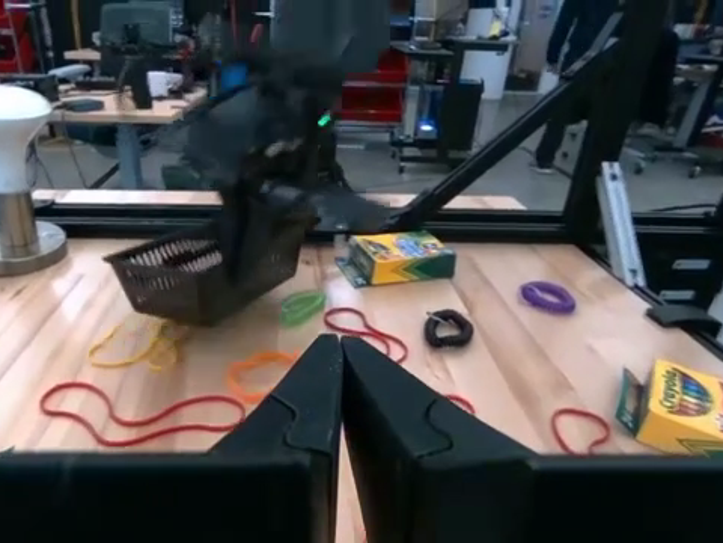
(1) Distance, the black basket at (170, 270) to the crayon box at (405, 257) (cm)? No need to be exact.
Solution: 26 centimeters.
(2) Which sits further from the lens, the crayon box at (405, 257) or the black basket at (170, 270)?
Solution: The crayon box.
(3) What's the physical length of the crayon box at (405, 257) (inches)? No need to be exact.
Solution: 5 inches.
